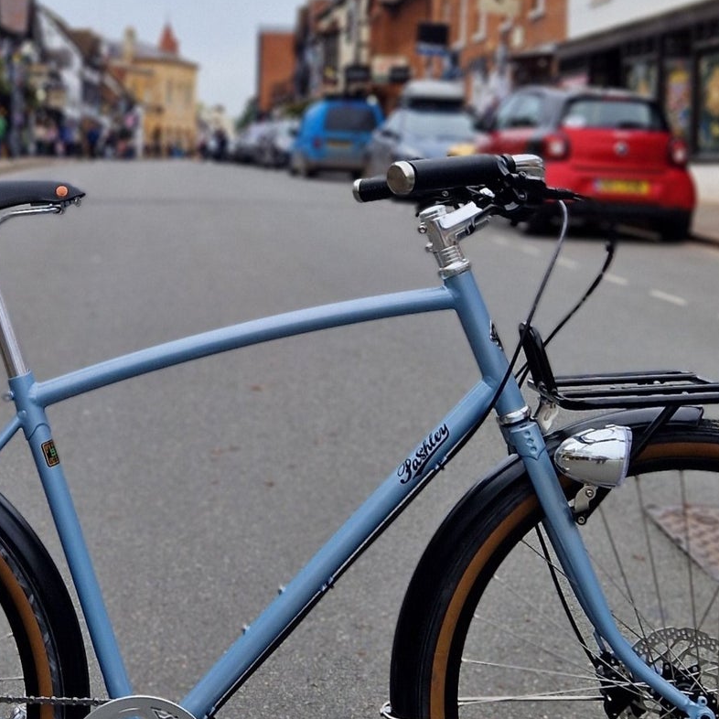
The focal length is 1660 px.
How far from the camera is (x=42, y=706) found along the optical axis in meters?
2.53

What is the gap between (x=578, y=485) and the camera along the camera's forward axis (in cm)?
264

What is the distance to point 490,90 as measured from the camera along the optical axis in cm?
4661

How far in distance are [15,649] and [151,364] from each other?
0.51 meters

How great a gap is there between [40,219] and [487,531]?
62.0 feet

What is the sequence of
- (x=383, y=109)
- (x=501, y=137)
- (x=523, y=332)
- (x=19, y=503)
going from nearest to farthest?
(x=523, y=332), (x=19, y=503), (x=501, y=137), (x=383, y=109)

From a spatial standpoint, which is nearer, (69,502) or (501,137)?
(69,502)

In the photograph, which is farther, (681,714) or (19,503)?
(19,503)

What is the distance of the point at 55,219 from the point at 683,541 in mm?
16364

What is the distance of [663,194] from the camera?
19.4m

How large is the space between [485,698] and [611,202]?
52.3ft

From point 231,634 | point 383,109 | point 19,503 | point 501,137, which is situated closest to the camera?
point 231,634

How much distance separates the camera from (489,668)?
9.26ft

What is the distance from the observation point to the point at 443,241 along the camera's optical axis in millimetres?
2632

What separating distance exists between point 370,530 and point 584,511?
342 millimetres

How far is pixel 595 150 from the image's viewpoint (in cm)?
1893

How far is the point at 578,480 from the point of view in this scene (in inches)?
103

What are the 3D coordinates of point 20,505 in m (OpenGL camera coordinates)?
(-1.11, -0.48, -5.37)

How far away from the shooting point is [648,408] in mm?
2661

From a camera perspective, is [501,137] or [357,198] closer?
[357,198]

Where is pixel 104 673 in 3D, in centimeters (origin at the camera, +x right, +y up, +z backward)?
(-41, -50, -261)

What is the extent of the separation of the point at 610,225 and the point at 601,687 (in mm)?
756

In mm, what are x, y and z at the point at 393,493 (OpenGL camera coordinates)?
(54, -214, -2636)
